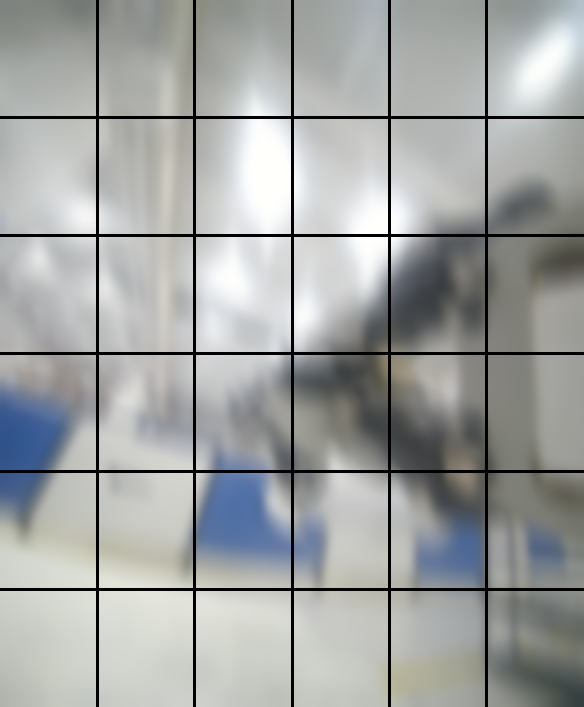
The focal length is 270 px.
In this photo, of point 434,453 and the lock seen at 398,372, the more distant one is the lock seen at 398,372.
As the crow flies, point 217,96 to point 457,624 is 6.16 m.
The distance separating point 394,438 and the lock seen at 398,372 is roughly 0.05 m.
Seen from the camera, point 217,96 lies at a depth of 2.90 m.
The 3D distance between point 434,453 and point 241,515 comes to 3.27 m.
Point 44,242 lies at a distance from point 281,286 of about 3.61 m.
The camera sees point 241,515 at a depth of 2.84 m.
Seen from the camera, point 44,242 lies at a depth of 3.63 m.
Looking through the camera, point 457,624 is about 2.28 m away.
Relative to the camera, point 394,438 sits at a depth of 0.07 m.
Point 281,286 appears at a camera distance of 4.60 m.
